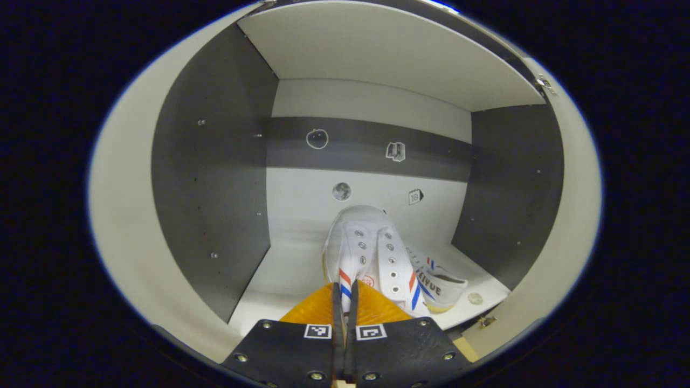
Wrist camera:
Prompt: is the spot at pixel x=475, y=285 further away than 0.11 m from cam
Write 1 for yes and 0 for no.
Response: 1

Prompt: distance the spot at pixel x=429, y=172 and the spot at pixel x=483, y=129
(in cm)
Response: Just about 18.0 cm.

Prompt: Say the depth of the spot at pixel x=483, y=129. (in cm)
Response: I'd estimate 24.5 cm.

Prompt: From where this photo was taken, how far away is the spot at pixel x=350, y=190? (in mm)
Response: Looks like 284 mm.

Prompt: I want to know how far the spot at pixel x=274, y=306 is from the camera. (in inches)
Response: Close to 7.1 in.

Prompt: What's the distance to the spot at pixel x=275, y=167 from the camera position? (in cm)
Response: It's roughly 25.8 cm from the lens.

